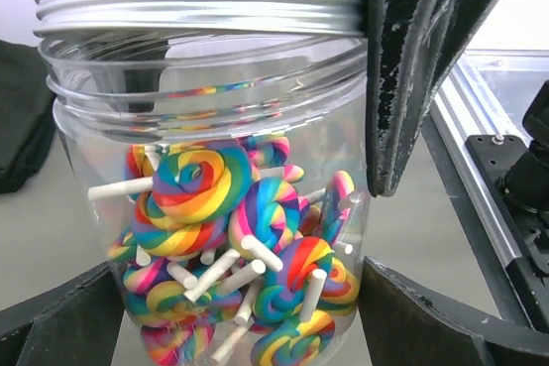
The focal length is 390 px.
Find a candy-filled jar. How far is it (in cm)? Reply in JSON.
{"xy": [215, 146], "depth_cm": 8.4}
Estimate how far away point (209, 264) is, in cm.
9.9
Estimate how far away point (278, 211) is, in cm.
9.4
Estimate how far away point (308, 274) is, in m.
0.10
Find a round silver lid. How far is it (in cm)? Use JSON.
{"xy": [264, 5], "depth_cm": 6.3}
